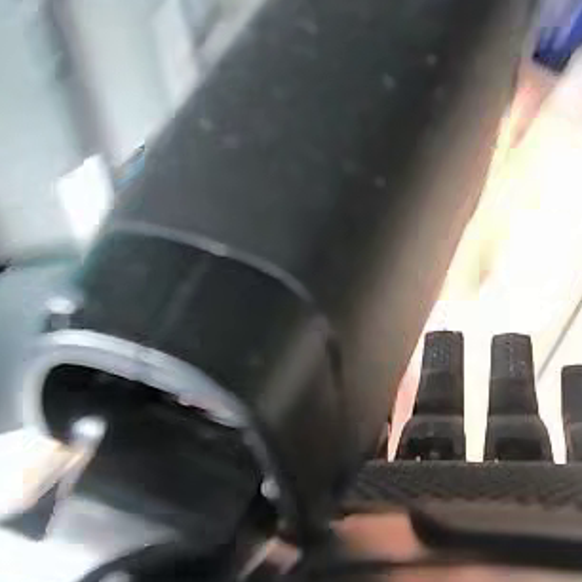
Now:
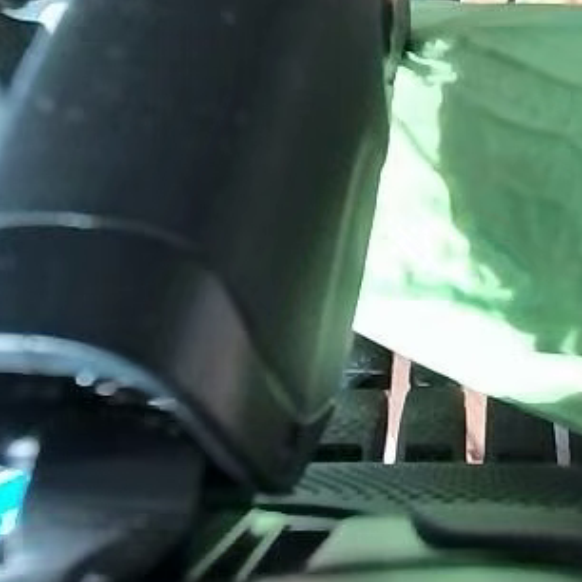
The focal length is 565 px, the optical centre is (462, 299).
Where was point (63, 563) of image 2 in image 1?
moved
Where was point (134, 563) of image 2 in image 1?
on the gripper
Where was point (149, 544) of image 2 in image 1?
on the gripper
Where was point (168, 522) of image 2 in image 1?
on the gripper
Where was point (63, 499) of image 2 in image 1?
on the gripper
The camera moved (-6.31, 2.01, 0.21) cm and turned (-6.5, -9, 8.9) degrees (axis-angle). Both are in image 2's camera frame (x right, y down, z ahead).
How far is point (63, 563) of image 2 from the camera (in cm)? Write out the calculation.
Same point in image 1: it moved, so can't triangulate
Depth by eye ≈ 4.9 cm
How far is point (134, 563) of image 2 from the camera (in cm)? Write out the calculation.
Same point in image 1: it moves with the camera, so can't triangulate
Depth by eye ≈ 4.9 cm
